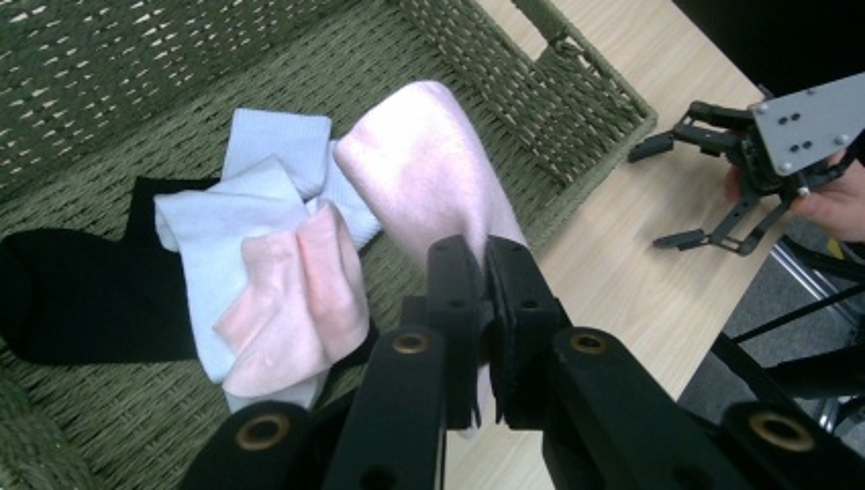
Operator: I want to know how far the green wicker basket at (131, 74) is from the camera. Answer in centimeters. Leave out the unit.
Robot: 28
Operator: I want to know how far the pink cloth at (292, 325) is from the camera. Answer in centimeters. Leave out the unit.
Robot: 24
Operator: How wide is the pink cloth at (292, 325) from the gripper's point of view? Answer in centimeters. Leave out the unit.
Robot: 9
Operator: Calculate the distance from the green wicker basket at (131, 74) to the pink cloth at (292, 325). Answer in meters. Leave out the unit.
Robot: 0.19
